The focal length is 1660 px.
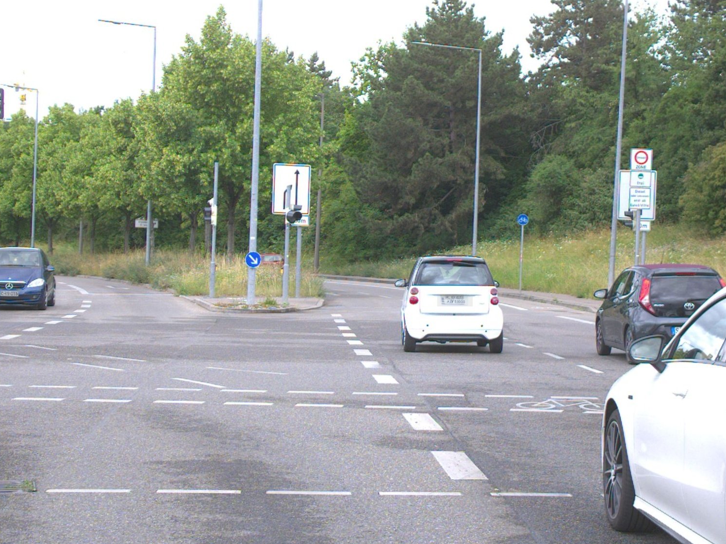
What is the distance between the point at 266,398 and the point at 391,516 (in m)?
7.54

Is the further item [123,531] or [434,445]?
[434,445]

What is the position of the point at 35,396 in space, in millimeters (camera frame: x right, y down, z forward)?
(-3333, 1264, 16861)

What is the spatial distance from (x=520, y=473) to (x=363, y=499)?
5.43 ft

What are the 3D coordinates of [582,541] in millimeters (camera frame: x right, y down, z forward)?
(1143, 1401, 8711)

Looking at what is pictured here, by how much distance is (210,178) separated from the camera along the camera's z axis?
2394 inches

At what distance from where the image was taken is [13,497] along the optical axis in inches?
399

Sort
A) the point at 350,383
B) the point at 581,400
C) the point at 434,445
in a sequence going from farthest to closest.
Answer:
the point at 350,383, the point at 581,400, the point at 434,445

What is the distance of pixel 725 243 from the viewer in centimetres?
6737

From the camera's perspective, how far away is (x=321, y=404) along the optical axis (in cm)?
1650

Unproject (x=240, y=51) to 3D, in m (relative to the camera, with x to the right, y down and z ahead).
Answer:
(-4.55, -8.21, 62.08)

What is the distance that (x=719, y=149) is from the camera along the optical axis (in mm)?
77840

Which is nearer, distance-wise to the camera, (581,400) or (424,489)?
(424,489)

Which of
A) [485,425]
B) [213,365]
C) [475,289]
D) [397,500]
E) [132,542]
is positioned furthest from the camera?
[475,289]

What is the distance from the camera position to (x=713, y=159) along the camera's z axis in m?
77.5

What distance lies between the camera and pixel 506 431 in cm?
1415

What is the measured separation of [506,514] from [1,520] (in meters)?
2.86

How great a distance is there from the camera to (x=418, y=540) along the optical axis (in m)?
8.69

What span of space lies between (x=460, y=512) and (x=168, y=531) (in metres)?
1.74

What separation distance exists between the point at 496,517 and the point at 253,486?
1878 mm

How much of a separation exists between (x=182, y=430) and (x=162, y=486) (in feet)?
10.0

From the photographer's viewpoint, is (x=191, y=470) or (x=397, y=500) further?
(x=191, y=470)

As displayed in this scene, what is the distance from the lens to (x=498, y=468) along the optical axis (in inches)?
456
